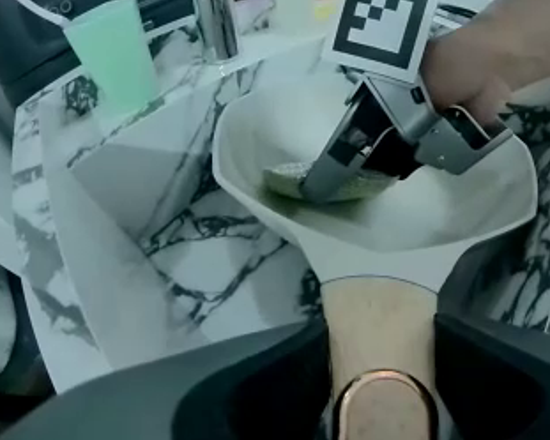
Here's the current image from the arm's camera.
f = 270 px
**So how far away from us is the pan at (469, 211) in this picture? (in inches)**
9.2 in

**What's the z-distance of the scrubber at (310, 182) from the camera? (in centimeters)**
23.2 cm

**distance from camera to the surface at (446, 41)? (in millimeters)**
130 mm

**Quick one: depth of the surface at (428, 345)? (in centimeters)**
10.0 cm

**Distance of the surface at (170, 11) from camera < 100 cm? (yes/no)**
yes

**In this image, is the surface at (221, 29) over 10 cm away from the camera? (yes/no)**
yes

